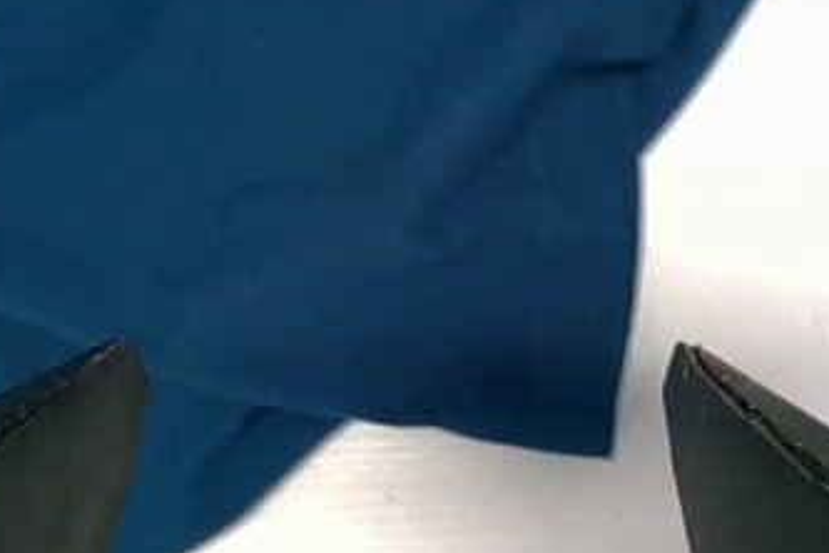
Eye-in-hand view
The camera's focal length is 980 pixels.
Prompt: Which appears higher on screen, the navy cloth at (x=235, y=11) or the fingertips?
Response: the navy cloth at (x=235, y=11)

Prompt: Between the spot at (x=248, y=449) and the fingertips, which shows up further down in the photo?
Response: the spot at (x=248, y=449)

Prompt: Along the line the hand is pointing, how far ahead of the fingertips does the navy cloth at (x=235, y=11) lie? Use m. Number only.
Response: 0.144

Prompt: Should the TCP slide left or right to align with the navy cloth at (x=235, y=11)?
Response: left

